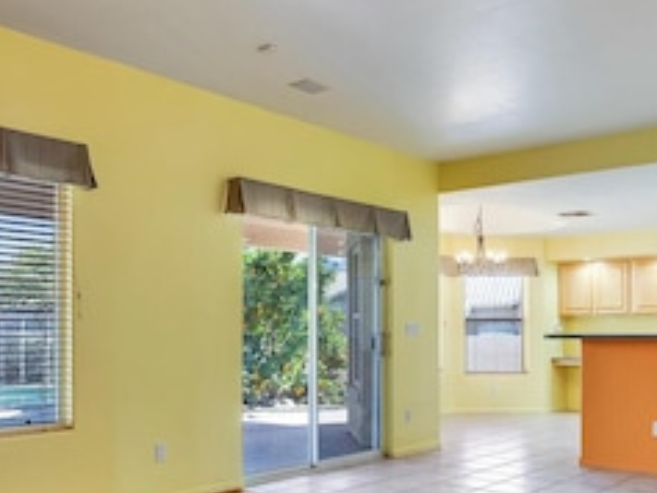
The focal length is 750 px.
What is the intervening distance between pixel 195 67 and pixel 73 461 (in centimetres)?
249

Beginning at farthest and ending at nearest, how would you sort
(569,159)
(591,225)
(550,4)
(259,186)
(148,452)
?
1. (591,225)
2. (569,159)
3. (259,186)
4. (148,452)
5. (550,4)

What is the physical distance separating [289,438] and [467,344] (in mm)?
4708

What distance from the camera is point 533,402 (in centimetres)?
1042

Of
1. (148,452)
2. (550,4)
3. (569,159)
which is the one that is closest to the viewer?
(550,4)

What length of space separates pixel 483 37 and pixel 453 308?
21.5 feet

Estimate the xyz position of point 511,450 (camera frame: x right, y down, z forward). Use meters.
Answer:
(1.76, 2.00, 7.04)

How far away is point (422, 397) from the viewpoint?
7033mm

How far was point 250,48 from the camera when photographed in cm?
450

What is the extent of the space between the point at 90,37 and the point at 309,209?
6.85 ft

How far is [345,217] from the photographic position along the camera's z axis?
6.17m

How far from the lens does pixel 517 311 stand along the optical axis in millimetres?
10581

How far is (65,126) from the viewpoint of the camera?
4.44 m

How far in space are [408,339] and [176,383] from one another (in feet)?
8.74

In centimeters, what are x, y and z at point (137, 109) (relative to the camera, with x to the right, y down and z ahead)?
(-120, -81, 484)

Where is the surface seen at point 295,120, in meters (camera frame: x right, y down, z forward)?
(-0.26, -0.92, 5.96)

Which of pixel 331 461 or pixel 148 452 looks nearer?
pixel 148 452

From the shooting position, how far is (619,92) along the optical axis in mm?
5181

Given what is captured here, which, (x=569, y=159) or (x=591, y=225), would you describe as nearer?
(x=569, y=159)

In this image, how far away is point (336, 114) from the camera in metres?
5.81

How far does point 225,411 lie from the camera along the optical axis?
16.8 ft

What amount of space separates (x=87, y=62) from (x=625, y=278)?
8.20m

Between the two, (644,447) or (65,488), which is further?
(644,447)
